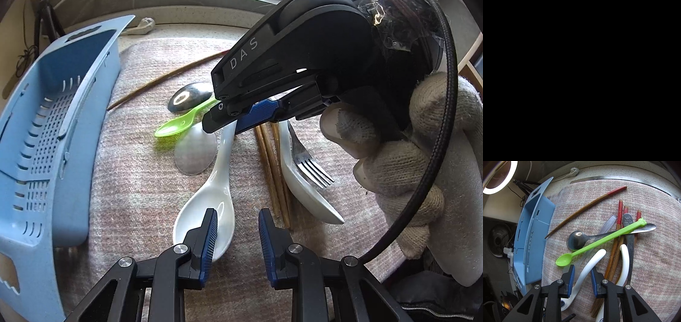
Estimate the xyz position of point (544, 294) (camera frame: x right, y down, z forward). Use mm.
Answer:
(-40, 49, 61)

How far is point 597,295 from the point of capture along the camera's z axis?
6.4 centimetres

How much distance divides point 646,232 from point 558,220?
17.4cm

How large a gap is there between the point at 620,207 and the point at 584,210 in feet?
0.217

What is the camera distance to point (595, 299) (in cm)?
11.4

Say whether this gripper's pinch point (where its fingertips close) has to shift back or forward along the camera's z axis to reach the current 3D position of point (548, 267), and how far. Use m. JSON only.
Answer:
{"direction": "forward", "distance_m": 0.036}

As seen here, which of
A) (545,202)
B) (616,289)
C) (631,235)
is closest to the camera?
(616,289)

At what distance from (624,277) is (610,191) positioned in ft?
0.459

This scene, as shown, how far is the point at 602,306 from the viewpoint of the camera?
0.315 ft

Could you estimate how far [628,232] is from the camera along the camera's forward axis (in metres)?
0.091

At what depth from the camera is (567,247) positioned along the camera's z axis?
0.144 metres

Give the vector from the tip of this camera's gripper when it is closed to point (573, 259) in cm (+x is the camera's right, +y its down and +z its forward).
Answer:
(-1.6, -1.5, 0.4)

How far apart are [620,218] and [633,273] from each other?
0.278 feet

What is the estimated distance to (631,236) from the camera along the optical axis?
0.295ft

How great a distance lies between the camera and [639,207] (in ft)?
0.288

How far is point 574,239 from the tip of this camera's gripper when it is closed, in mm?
52

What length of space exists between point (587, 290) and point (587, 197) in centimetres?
18.1

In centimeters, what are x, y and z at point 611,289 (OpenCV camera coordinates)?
(2.9, 4.2, 6.3)

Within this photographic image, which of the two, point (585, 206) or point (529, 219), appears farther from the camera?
point (529, 219)

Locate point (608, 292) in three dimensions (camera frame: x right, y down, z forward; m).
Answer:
(0.025, 0.043, 0.061)

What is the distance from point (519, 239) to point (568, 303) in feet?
0.955

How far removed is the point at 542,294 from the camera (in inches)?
2.41

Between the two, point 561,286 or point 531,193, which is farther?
point 531,193

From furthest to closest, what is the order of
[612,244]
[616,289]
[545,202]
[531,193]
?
[531,193] → [545,202] → [612,244] → [616,289]

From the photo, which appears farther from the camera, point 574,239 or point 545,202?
point 545,202

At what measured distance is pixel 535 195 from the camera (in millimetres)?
158

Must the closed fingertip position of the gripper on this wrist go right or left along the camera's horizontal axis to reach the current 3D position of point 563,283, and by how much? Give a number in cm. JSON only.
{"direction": "left", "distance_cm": 2.2}
